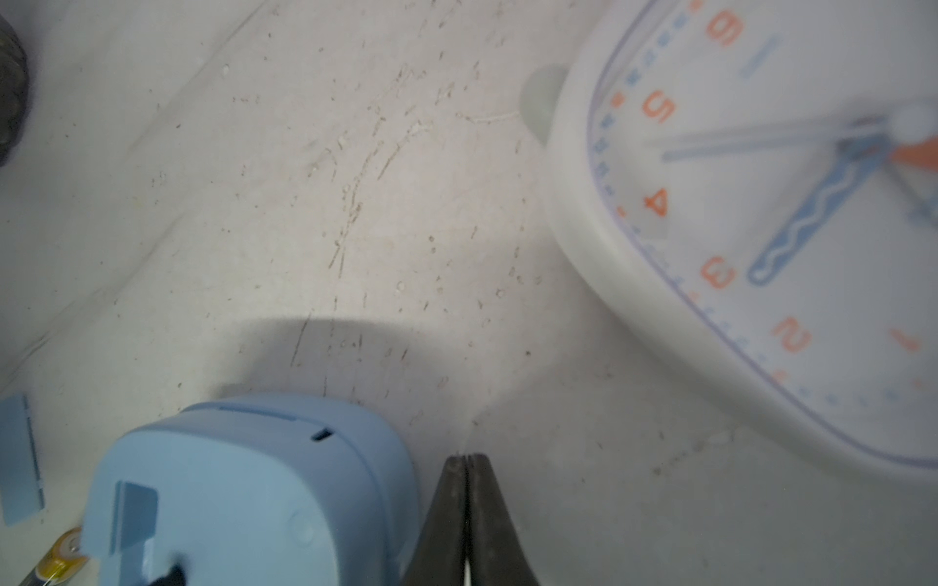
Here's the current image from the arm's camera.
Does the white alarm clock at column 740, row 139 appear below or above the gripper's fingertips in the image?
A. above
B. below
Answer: A.
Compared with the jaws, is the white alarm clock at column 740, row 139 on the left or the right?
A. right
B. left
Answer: A.
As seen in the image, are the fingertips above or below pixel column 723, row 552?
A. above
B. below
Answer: A.
